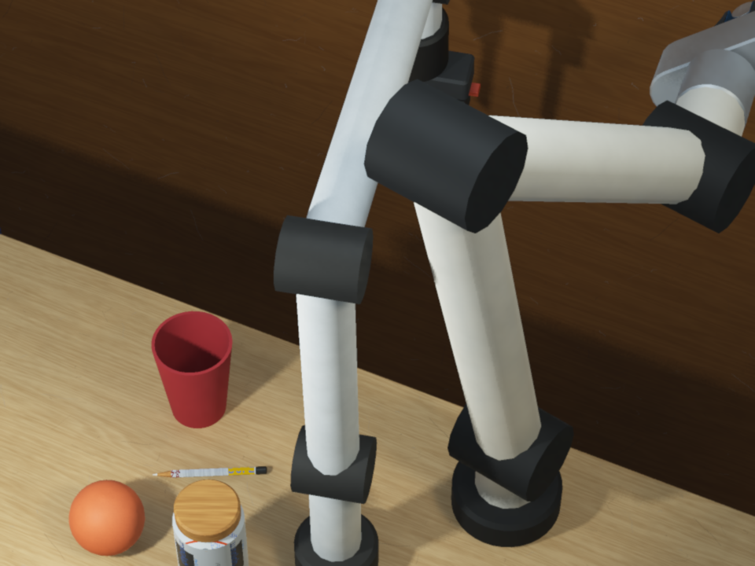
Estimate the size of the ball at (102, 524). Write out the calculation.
True size ≈ 6.4 cm
Opposite edges: (90, 551), (123, 484)
Size in the image = √((123 - 90)² + (551 - 484)²) = 75 px
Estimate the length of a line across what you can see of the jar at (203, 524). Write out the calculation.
True size ≈ 5.9 cm
Opposite edges: (173, 527), (244, 521)
Size in the image = √((244 - 173)² + (527 - 521)²) = 71 px
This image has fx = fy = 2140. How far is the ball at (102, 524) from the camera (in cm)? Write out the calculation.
Depth = focal length · true size / size in the image = 2140 · 6.4 / 75 = 182.6 cm
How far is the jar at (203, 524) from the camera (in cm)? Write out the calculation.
Depth = focal length · true size / size in the image = 2140 · 5.9 / 71 = 177.8 cm
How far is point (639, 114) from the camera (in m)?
2.069
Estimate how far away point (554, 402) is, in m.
2.477
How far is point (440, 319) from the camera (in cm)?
245.7
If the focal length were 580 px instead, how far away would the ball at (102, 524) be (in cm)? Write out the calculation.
Depth = focal length · true size / size in the image = 580 · 6.4 / 75 = 49.5 cm
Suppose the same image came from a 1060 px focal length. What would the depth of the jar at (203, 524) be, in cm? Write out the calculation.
Depth = focal length · true size / size in the image = 1060 · 5.9 / 71 = 88.1 cm
